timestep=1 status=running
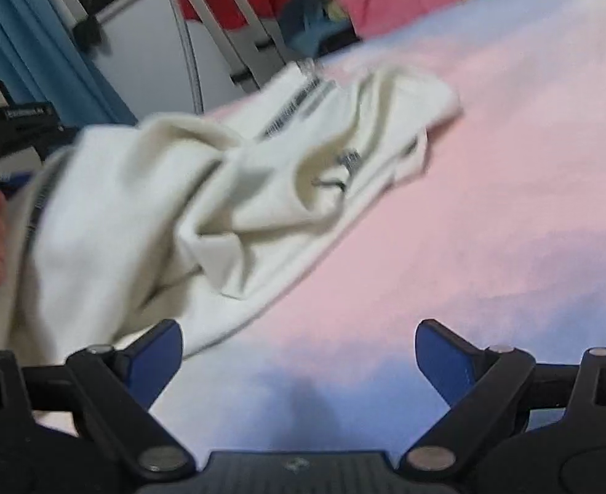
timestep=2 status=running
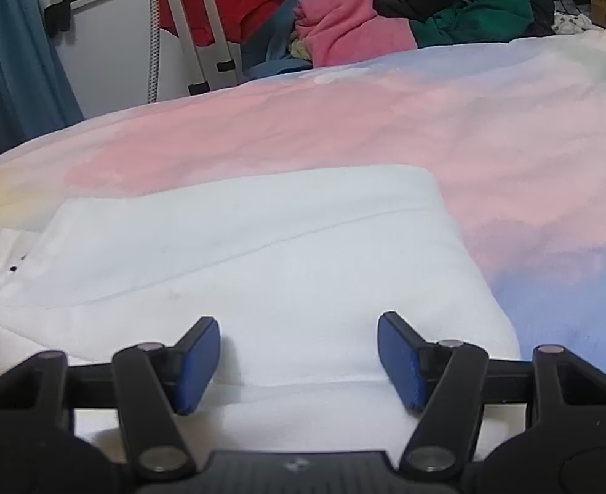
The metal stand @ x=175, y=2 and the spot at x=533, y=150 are 0.951 m apart.
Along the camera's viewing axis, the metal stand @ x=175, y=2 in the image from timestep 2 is 0.954 m out.
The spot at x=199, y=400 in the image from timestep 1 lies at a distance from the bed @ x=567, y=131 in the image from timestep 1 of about 0.273 m.
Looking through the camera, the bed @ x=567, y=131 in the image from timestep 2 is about 0.319 m away.
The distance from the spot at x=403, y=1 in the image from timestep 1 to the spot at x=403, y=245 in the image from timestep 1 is 0.973 m.
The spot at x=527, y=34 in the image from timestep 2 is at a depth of 0.935 m.
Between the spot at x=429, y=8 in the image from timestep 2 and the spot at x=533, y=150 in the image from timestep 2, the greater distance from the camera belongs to the spot at x=429, y=8 in the image from timestep 2.
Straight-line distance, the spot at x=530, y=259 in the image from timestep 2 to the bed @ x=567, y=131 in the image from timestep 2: 0.161 m.
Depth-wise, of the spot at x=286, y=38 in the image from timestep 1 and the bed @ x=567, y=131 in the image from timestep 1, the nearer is the bed @ x=567, y=131 in the image from timestep 1.
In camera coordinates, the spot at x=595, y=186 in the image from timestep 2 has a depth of 0.262 m.
